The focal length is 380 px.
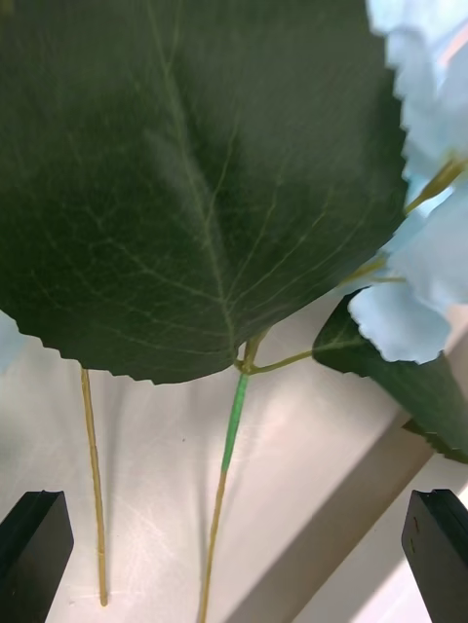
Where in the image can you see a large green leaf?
[184,175]

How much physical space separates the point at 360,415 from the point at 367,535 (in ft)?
0.17

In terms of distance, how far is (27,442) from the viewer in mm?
167

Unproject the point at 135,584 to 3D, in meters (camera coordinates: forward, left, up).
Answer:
(0.184, 0.046, -0.133)

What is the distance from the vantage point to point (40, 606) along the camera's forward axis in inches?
3.49

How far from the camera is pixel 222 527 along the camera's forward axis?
184 millimetres

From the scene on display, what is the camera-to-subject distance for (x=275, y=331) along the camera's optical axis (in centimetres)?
17.1

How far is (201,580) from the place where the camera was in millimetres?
188

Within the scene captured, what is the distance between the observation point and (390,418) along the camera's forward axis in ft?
0.61

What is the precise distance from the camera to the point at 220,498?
0.18m

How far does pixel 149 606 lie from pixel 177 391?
0.371ft

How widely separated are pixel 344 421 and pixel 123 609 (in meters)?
0.14

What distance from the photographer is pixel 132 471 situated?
175 millimetres

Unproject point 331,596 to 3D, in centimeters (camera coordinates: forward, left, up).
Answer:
(16.3, -4.4, -12.2)
